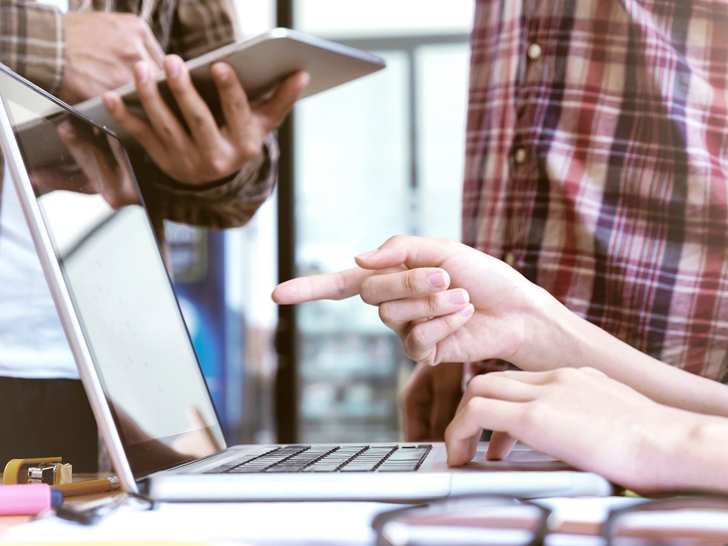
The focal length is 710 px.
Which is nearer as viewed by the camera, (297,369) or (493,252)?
(493,252)

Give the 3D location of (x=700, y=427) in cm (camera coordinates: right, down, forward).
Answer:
(20, 9, 41)

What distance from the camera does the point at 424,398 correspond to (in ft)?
3.42

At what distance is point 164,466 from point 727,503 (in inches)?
13.7

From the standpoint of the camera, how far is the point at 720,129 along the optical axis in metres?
0.87

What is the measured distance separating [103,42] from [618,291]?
2.29 feet

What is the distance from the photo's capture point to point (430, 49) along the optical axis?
3508 mm

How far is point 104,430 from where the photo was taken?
425mm

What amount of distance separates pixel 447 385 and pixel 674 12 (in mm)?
574

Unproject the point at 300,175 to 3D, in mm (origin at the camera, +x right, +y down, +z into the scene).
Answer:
(-309, -472, 3423)

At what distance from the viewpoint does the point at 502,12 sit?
1023 millimetres

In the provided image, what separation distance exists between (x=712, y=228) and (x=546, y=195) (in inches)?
8.1

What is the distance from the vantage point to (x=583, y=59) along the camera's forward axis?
0.93 m

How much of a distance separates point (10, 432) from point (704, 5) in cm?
97

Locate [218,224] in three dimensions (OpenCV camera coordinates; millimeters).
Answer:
(-226, -75, 1098)

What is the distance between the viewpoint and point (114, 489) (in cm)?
55

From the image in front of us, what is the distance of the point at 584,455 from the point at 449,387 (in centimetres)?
59

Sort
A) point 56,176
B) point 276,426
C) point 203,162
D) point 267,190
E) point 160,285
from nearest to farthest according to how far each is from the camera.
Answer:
point 56,176
point 160,285
point 203,162
point 267,190
point 276,426

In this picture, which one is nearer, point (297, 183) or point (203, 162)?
point (203, 162)

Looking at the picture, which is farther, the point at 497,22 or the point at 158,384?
the point at 497,22

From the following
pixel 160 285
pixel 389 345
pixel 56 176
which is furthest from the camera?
pixel 389 345

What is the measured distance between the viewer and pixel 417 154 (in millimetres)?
3515

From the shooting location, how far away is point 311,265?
3493 millimetres
